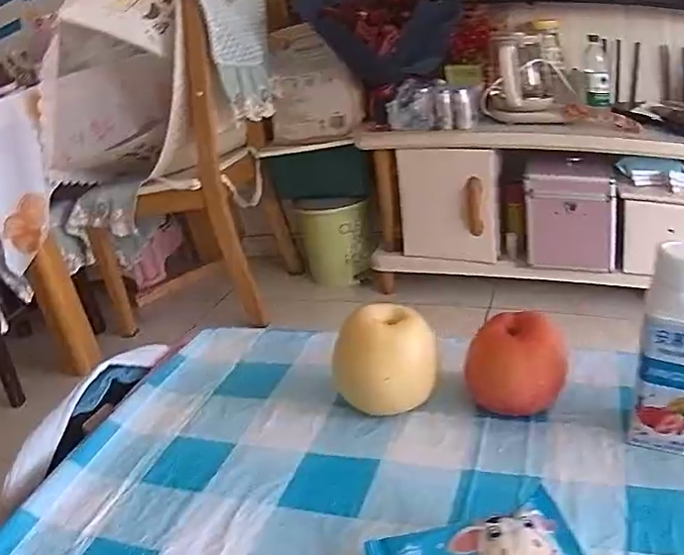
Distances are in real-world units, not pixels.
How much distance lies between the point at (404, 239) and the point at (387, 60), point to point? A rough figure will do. 0.5m
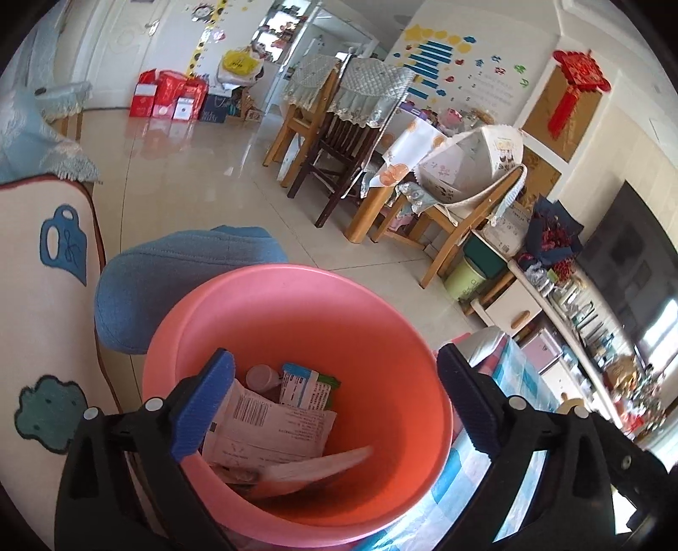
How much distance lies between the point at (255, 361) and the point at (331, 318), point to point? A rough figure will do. 0.1m
